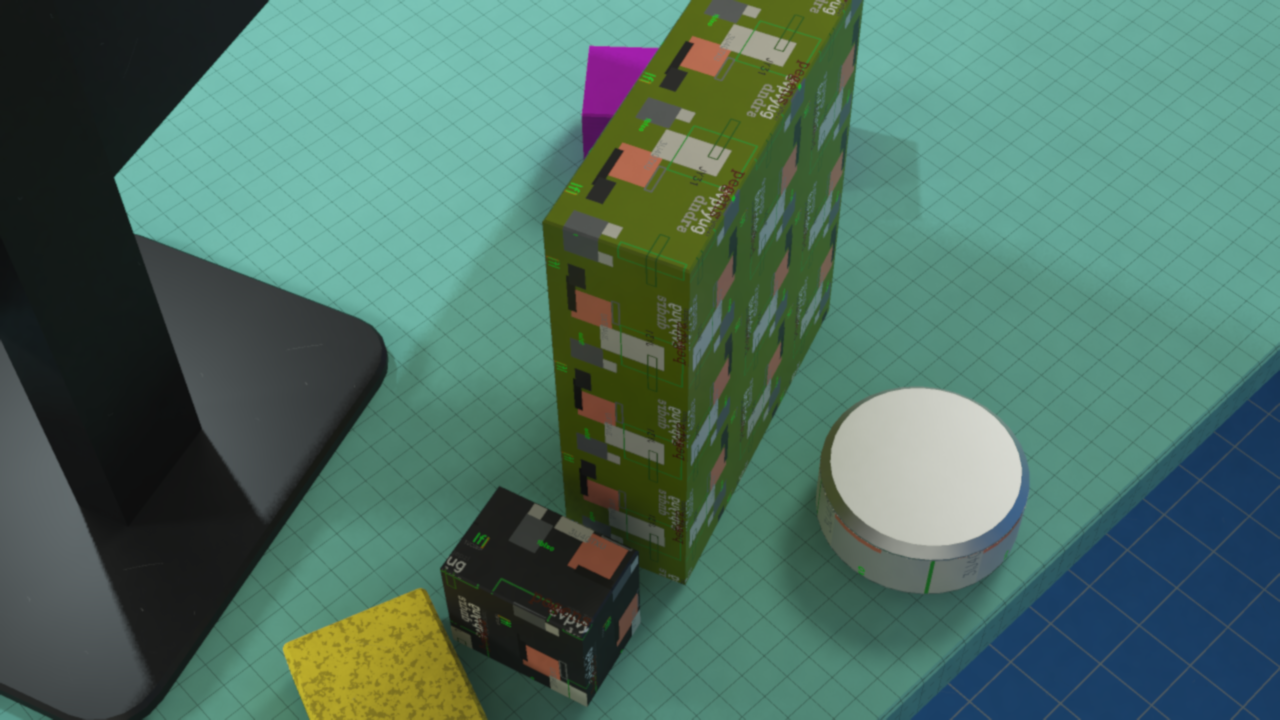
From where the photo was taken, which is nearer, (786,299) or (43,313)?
(43,313)

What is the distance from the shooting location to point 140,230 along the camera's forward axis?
2.850ft

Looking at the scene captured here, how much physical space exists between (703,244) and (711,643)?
20.3cm

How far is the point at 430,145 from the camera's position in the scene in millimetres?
900

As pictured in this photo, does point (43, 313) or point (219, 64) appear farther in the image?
point (219, 64)

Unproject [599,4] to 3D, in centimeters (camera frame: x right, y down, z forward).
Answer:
(-2.1, -18.7, 96.2)

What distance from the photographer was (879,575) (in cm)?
73.6

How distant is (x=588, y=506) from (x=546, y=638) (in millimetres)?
67

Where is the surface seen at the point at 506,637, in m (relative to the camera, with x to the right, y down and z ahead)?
(-0.052, 0.107, 0.704)

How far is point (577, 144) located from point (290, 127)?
5.67 inches

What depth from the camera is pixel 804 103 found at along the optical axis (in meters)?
0.654

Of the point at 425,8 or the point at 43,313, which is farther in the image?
the point at 425,8

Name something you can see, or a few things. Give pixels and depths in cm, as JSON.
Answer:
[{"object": "box", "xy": [697, 266], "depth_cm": 59.4}]

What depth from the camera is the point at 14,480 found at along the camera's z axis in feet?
2.527

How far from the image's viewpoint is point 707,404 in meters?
0.674

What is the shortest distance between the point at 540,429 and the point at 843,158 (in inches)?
6.94

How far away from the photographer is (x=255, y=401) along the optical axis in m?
0.794

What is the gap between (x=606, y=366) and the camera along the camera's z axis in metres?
0.651
